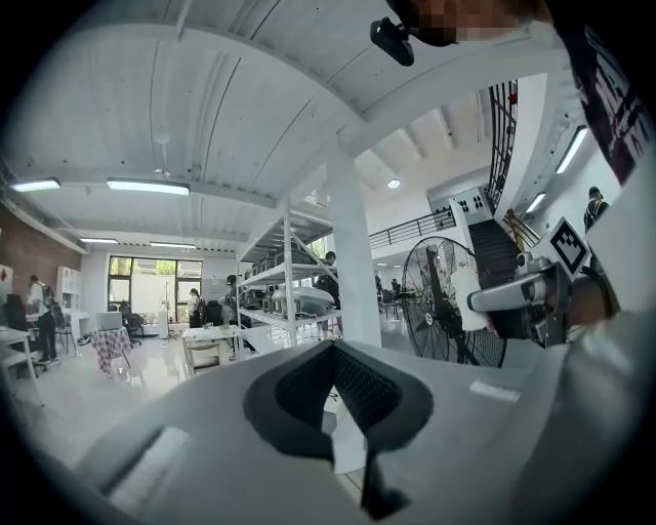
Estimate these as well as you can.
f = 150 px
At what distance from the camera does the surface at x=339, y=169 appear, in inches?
52.1 in
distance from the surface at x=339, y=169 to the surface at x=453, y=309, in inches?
55.0 in
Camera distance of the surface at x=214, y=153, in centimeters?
133.2 cm
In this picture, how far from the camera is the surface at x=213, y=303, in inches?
152.1 in
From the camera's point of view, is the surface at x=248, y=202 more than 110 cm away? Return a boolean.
true
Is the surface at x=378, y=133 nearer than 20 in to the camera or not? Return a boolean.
false
